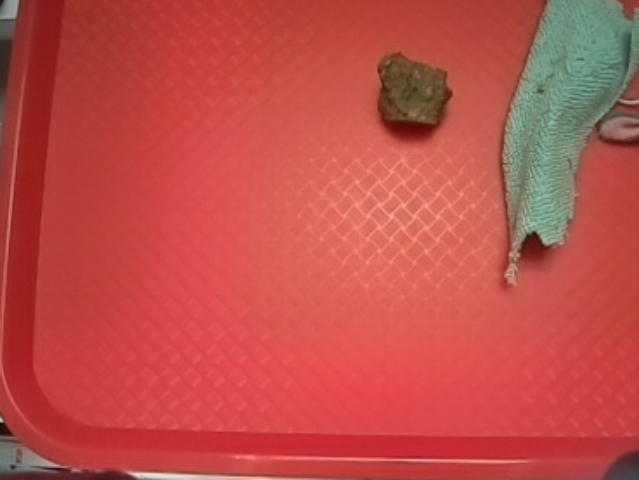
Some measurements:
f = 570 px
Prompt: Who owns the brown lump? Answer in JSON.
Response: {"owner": null, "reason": "can't tell from the photo"}

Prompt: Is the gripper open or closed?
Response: Apparently open

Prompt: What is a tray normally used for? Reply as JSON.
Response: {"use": "carrying or holding items"}

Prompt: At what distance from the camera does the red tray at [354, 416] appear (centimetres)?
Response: 26.7

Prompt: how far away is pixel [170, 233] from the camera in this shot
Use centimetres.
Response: 29.4

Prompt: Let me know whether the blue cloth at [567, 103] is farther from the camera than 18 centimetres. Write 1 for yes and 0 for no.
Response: 1

